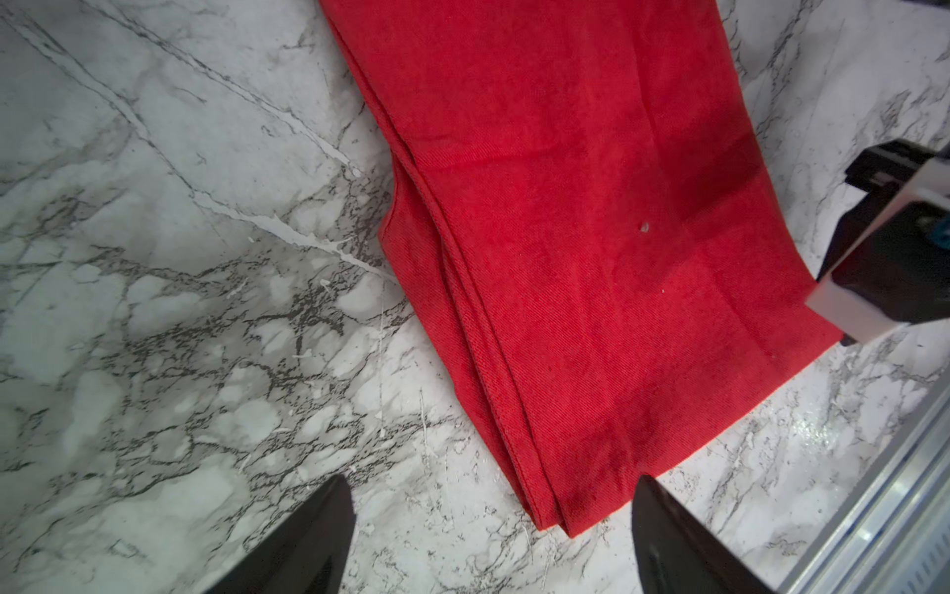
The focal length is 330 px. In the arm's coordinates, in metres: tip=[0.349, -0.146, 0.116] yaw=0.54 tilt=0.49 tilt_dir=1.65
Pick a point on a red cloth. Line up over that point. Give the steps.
Red cloth: pixel (601, 273)
Where the gripper would land: (443, 386)
Gap right in the image ≈ 0.098 m
Gap up in the image ≈ 0.064 m
Image right, in the arm's axes = (cos(yaw), sin(yaw)) = (cos(0.54), sin(0.54)) = (0.858, 0.514)
Image up, in the arm's axes = (-sin(yaw), cos(yaw)) = (-0.514, 0.858)
Move = gap right × image right + gap up × image up = 0.098 × (0.858, 0.514) + 0.064 × (-0.514, 0.858) = (0.051, 0.105) m
Target = tip + move = (0.349, -0.146) + (0.051, 0.105) = (0.400, -0.041) m
Length of the move = √(0.051² + 0.105²) = 0.117 m
Lined up to begin with (within 0.02 m)? 0.117 ≥ 0.02, so no
